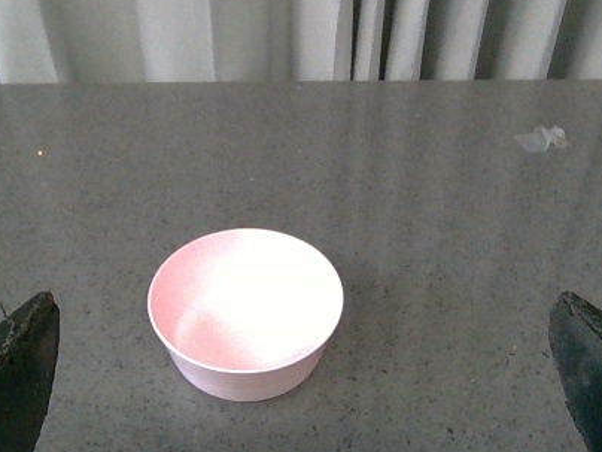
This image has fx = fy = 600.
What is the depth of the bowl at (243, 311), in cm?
39.0
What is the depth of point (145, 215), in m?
0.505
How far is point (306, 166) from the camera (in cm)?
56.9
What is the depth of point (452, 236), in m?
0.478
